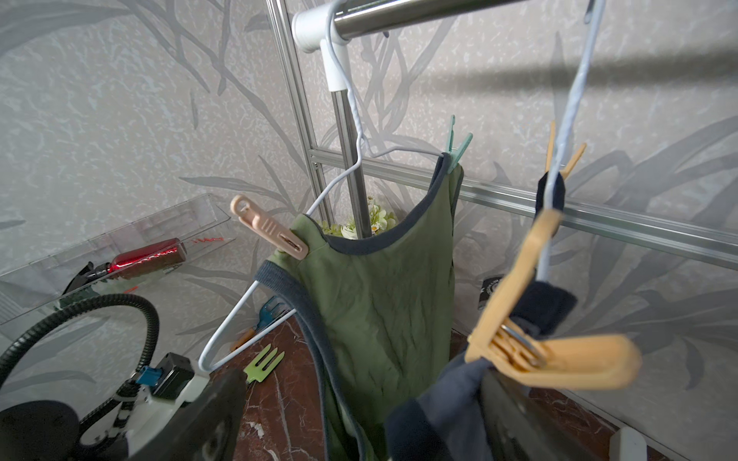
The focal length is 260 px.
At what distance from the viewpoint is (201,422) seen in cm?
6.9

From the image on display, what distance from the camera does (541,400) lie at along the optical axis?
53.0cm

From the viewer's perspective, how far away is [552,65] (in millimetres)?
337

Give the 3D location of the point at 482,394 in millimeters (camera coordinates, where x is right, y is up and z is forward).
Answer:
(43, -54, 92)

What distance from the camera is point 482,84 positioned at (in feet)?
1.322

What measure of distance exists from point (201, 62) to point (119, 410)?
578mm

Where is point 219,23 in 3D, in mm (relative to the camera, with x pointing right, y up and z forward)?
(-295, 407, 541)

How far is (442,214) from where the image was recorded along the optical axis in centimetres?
38.2

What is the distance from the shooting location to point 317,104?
0.676 meters

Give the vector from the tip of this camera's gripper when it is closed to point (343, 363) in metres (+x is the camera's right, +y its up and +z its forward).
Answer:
(-0.021, -0.094, 0.211)

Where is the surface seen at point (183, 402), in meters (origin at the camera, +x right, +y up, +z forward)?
(-0.187, -0.167, 0.273)

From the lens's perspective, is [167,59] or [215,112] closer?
[167,59]

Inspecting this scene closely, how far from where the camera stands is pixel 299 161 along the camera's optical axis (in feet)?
2.543

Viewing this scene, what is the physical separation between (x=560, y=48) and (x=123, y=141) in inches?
28.40

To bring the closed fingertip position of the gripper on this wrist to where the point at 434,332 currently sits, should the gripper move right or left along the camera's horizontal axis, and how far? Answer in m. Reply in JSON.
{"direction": "right", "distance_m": 0.129}

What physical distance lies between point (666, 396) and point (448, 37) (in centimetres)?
65.3

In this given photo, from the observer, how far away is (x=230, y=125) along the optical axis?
61.4cm

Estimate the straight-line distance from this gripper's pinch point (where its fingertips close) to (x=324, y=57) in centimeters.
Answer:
22.8

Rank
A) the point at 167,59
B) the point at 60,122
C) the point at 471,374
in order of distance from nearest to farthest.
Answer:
the point at 471,374, the point at 60,122, the point at 167,59

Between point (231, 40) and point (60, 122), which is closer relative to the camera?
point (60, 122)

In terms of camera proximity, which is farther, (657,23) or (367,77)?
(367,77)

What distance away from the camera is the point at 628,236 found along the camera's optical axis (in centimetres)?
33.6

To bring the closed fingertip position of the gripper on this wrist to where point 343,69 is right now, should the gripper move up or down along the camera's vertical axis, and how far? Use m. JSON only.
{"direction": "up", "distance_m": 0.182}

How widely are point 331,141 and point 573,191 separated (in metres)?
0.542

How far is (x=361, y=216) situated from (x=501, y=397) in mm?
240

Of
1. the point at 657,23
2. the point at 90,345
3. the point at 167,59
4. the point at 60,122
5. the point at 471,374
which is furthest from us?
the point at 90,345

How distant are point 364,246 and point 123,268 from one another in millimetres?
495
